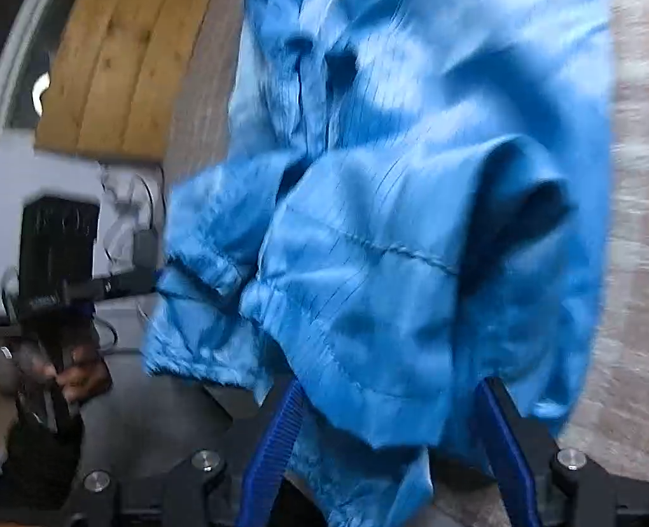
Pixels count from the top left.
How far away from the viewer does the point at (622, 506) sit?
0.049 metres.
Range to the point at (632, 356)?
0.103 metres.
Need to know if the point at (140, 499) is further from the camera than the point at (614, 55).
No.
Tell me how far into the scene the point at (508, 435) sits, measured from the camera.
0.077 metres.
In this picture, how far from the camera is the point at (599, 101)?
0.106 metres.
